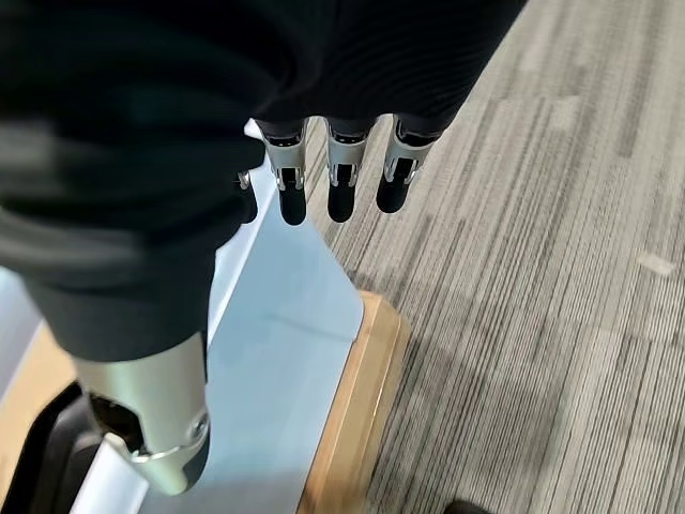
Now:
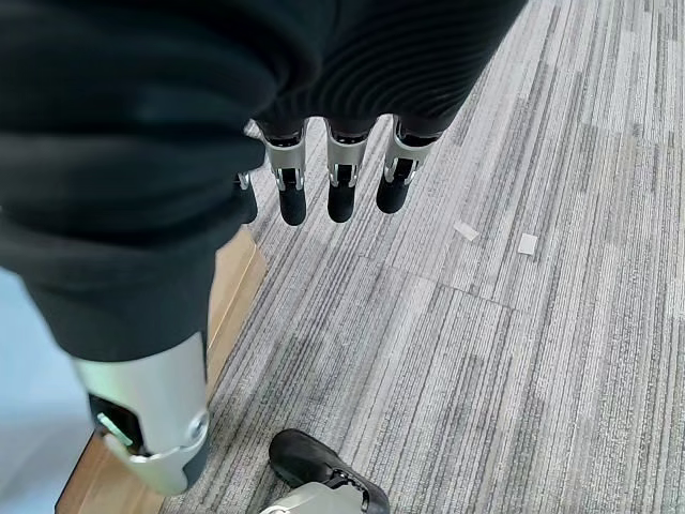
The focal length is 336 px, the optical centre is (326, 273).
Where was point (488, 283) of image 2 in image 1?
out of view
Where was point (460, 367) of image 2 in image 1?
[672, 441]
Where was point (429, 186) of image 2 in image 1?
[594, 214]
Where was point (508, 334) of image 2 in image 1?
out of view
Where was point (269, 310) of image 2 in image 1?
[419, 372]
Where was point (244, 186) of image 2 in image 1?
on the gripper
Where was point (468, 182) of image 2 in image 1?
[648, 200]
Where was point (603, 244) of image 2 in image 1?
out of view
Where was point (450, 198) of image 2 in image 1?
[625, 224]
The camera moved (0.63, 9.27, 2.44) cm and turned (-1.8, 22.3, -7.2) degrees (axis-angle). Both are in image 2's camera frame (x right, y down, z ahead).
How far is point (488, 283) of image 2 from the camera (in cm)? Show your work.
Same point in image 1: out of view, so can't triangulate
Depth by eye: about 58.6 cm
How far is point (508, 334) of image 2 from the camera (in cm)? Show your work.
Same point in image 1: out of view, so can't triangulate
Depth by eye: about 55.6 cm
